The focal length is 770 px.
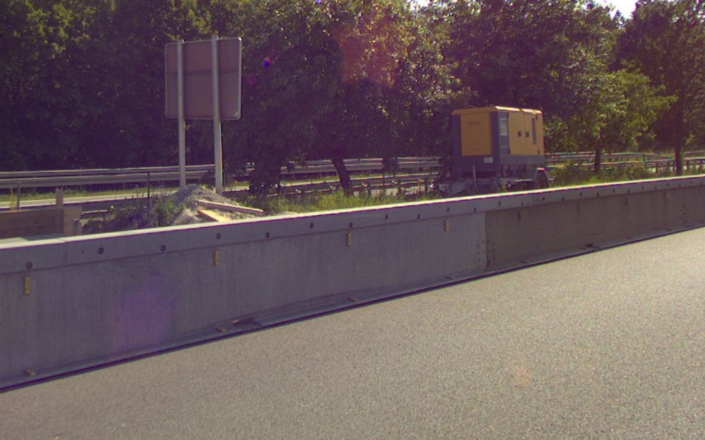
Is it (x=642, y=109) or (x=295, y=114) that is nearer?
(x=295, y=114)

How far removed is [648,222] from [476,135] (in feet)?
18.3

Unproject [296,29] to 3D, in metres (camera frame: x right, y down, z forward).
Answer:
(-1.12, -3.70, 15.32)

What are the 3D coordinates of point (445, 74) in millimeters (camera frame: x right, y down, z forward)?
(2336, -3634, 20306)

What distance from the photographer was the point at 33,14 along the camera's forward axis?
2938 cm

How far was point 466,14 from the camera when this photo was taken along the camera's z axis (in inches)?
945

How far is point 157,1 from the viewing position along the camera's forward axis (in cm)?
3376

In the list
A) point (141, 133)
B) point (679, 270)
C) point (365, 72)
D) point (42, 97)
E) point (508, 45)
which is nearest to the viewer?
point (679, 270)

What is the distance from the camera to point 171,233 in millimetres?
10810

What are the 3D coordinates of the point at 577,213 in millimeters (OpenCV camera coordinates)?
(2625, -118, 9977)

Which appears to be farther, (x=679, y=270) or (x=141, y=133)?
(x=141, y=133)

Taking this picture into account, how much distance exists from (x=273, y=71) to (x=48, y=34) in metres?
17.9

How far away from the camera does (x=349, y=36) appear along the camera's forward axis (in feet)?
50.4

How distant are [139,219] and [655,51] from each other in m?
31.2

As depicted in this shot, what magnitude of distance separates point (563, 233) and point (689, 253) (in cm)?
154

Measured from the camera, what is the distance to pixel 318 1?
15.3 metres

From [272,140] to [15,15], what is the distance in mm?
18536

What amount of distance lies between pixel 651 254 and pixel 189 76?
716cm

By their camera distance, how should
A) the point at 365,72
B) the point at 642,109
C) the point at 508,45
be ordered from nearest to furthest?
1. the point at 365,72
2. the point at 508,45
3. the point at 642,109

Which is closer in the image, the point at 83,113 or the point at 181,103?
the point at 181,103

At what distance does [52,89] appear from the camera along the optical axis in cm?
3442

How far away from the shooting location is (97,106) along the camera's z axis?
3222cm

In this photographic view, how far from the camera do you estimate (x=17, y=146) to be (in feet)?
98.6
